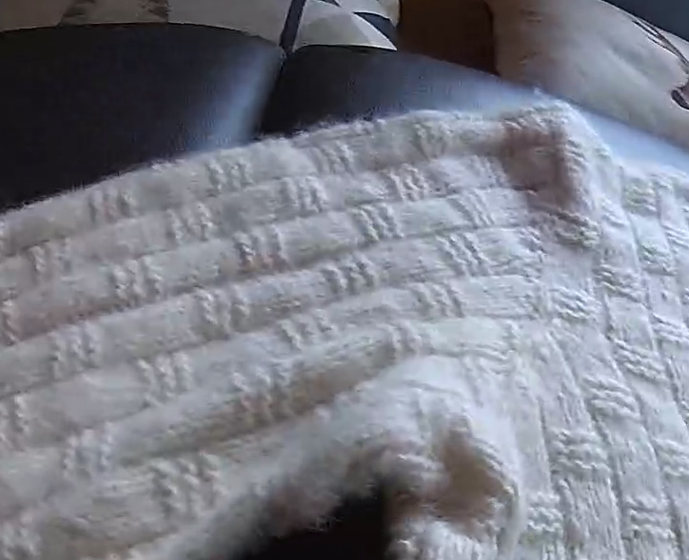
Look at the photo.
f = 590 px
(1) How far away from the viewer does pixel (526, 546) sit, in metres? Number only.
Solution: 0.117
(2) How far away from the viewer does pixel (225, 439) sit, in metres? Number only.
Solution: 0.123
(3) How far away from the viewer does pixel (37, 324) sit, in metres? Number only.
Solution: 0.139
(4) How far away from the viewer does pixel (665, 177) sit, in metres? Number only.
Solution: 0.240
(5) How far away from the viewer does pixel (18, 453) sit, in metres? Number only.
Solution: 0.116
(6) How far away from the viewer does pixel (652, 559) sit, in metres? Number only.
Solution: 0.119
